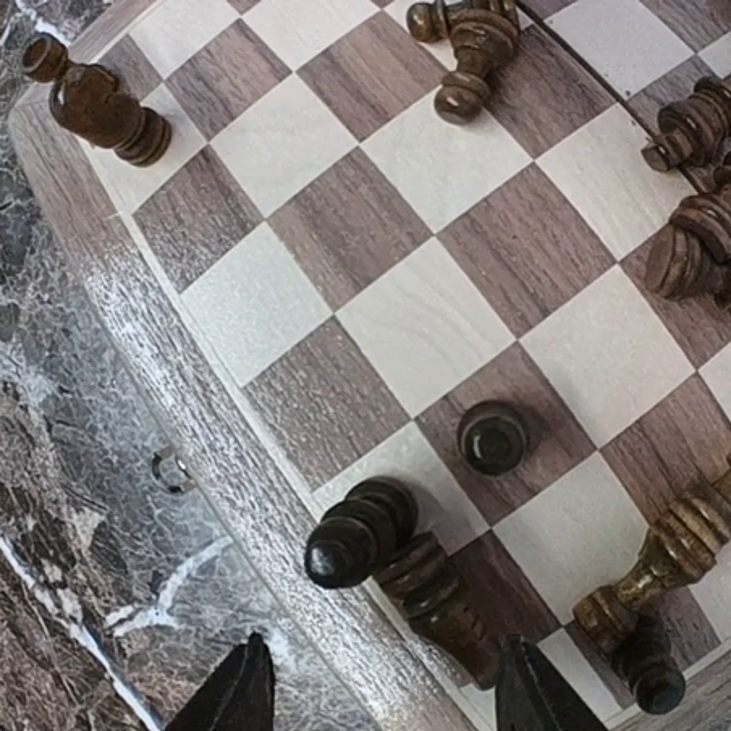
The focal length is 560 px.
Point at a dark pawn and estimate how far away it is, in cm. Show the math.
Location: (492, 429)
Edge pixels: (458, 439), (528, 439)
Size in the image = 528 - 458 = 70 px
Real size: about 1.2 cm
Depth = focal length * real size / size in the image = 560 * 1.2 / 70 = 9.6 cm
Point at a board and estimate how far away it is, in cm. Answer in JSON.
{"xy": [374, 267], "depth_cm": 12.6}
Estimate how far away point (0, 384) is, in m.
0.179
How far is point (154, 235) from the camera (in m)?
0.138
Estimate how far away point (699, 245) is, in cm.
9.9
